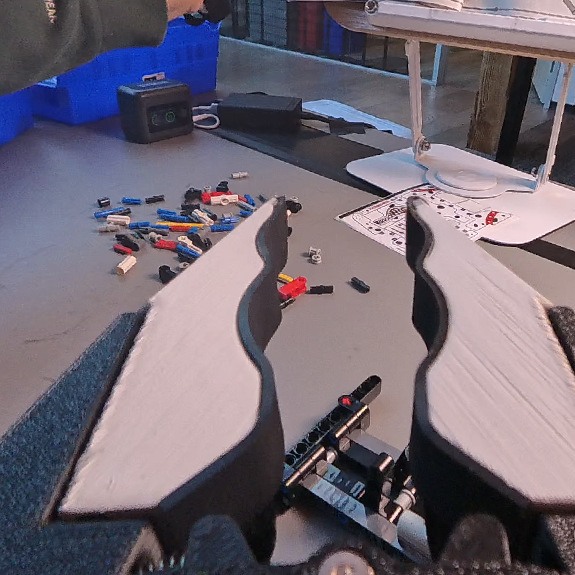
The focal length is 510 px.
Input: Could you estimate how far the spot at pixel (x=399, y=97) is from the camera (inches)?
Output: About 141.4 in from the camera.
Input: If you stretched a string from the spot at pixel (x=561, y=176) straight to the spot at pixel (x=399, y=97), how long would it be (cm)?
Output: About 158.9 cm apart.
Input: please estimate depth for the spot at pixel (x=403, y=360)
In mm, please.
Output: Its depth is about 294 mm.
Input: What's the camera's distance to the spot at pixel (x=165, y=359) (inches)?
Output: The spot at pixel (x=165, y=359) sits about 3.4 in away.
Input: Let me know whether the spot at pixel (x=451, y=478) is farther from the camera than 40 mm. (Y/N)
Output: Y
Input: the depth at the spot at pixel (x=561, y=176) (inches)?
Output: It's 93.0 in away.
